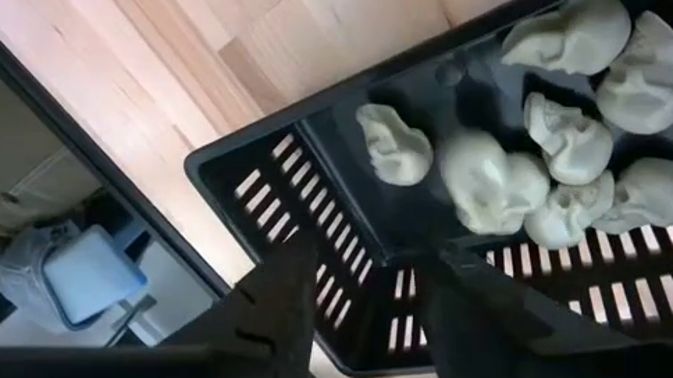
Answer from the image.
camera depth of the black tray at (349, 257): 198 mm
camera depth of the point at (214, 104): 204 mm
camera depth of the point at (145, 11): 188 mm
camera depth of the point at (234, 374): 40 mm
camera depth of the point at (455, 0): 148 mm
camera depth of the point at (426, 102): 166 mm
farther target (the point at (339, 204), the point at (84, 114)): The point at (84, 114)
